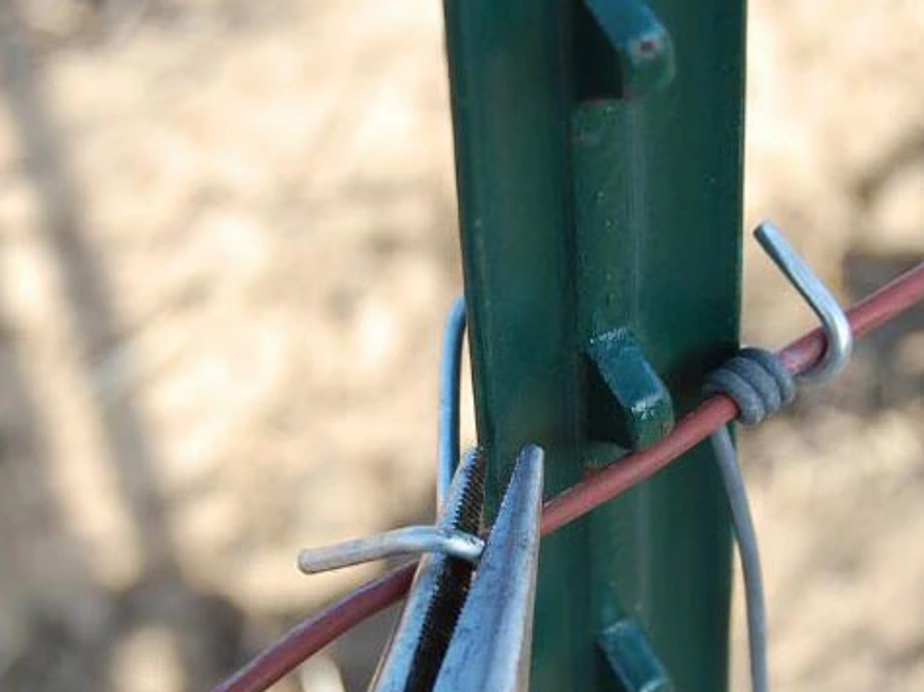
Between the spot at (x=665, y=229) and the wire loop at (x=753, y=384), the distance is 2.6 cm.
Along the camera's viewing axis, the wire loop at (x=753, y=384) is 36.5 cm out.
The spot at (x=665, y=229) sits 35.9 cm from the camera.
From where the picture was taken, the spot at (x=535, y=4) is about 32.8 cm away.
